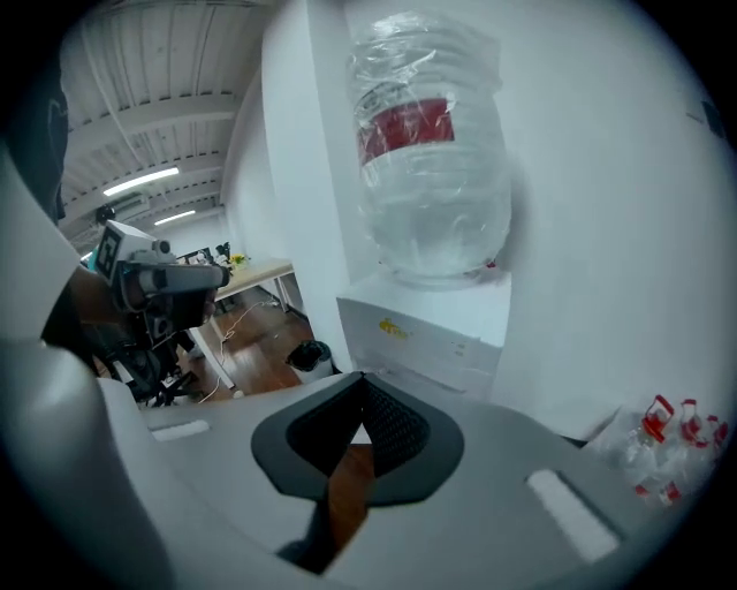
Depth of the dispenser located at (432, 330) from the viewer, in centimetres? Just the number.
21.8
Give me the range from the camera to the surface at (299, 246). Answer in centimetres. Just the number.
81.2
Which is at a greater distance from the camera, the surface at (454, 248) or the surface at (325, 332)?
surface at (325, 332)
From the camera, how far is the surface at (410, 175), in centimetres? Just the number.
21.7
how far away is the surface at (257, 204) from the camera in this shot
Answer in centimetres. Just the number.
164.7
